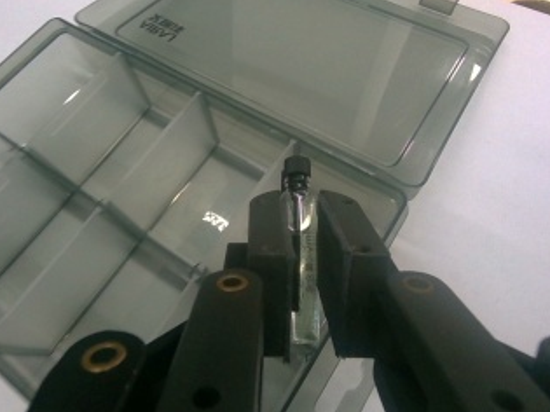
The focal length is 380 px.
Query: Say whether the open box @ (x=53, y=173) is located less than 7.2 cm from the camera that shot this. It may not be in the frame, in which case answer null.
Result: No.
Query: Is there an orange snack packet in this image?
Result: No.
